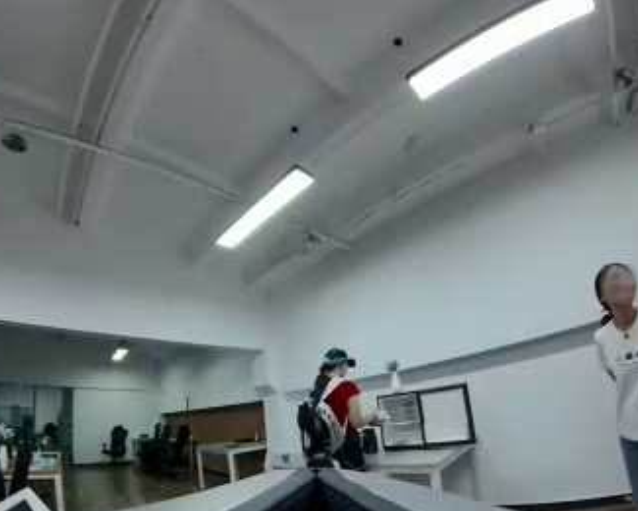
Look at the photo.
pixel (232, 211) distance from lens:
322cm
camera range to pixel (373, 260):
316cm
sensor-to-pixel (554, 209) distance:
204cm
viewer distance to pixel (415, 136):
248cm
